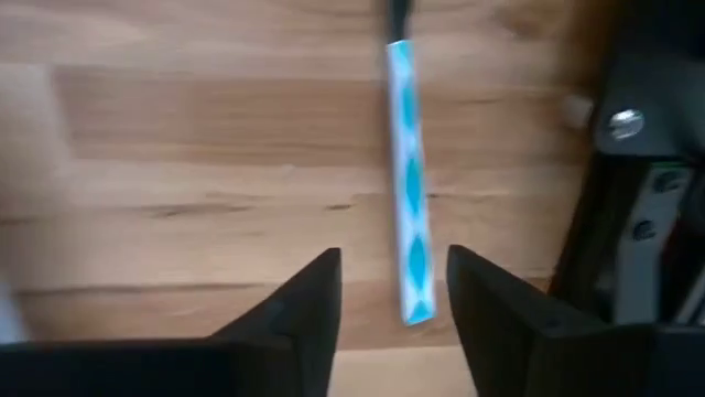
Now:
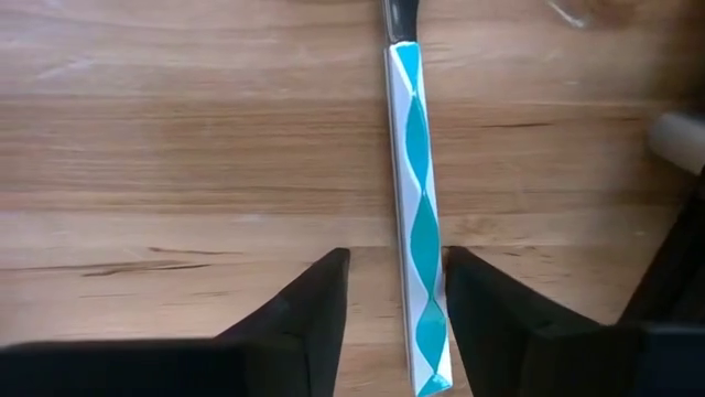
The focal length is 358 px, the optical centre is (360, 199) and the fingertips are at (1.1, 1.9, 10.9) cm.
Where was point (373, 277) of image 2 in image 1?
[372, 218]
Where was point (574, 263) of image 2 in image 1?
[519, 210]
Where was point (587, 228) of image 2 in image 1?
[525, 182]
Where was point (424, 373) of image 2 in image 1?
[412, 299]
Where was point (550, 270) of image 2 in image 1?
[503, 216]
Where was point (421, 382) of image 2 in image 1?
[410, 307]
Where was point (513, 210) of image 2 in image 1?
[472, 166]
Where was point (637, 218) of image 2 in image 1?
[559, 175]
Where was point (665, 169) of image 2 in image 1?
[574, 137]
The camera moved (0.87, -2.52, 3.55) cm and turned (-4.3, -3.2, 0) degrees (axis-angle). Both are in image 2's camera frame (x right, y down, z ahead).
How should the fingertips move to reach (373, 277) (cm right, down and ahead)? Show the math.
Same point in image 1: (372, 218)
Lens distortion: small
Without the rotation = (372, 218) rotated by (4.3, 3.2, 0) degrees = (392, 191)
Disparity in y = 191 - 277 = -86 px
Pixels from centre = 191 - 199 = -8 px
Depth = (focal length * move down - pixels from centre * move ahead) / disparity = (358 * (-2.52) - (-8) * 3.55) / (-86) = (-902.16 - (-28.4)) / (-86) = -873.76 / (-86) = 10.2 cm
Right of the camera = (x - centre x) * depth / focal length = (373 - 360) * 10.2 / 358 = 0.4 cm
Down from the camera = (y - centre y) * depth / focal length = (277 - 199) * 10.2 / 358 = 2.2 cm
Offset = (right, down, depth) - fingertips = (0.4, 2.2, 10.2) - (1.1, 1.9, 10.9) = (-0.7, 0.3, -0.7) cm
Between the fingers? yes
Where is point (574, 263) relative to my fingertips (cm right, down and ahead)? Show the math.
Same point in image 1: (519, 210)
Lens distortion: small
Without the rotation = (519, 210) rotated by (4.3, 3.2, 0) degrees = (544, 183)
Disparity in y = 183 - 263 = -80 px
Pixels from centre = 183 - 199 = -16 px
Depth = (focal length * move down - pixels from centre * move ahead) / disparity = (358 * (-2.52) - (-16) * 3.55) / (-80) = (-902.16 - (-56.8)) / (-80) = -845.36 / (-80) = 10.6 cm
Right of the camera = (x - centre x) * depth / focal length = (574 - 360) * 10.6 / 358 = 6.3 cm
Down from the camera = (y - centre y) * depth / focal length = (263 - 199) * 10.6 / 358 = 1.9 cm
Offset = (right, down, depth) - fingertips = (6.3, 1.9, 10.6) - (1.1, 1.9, 10.9) = (5.2, 0.0, -0.3) cm
Between the fingers? no
